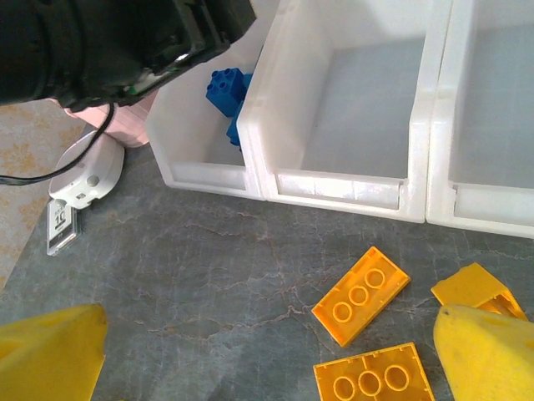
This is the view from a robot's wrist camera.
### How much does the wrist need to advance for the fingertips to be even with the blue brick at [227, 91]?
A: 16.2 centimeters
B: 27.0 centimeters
B

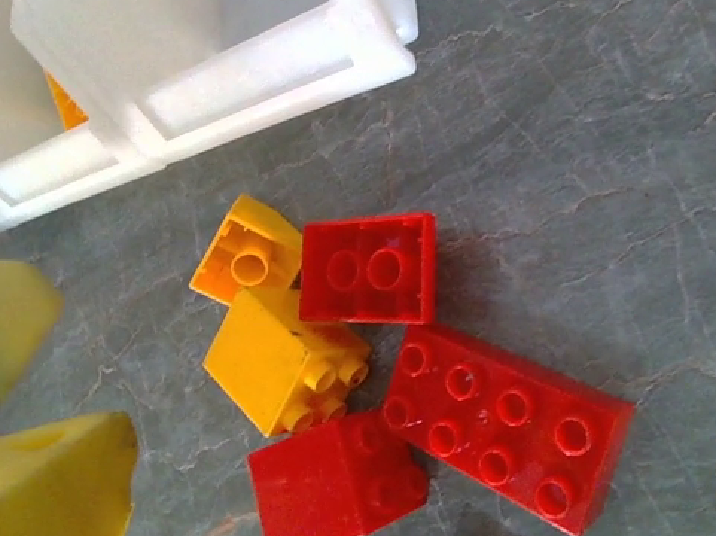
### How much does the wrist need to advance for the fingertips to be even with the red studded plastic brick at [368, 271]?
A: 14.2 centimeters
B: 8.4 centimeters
B

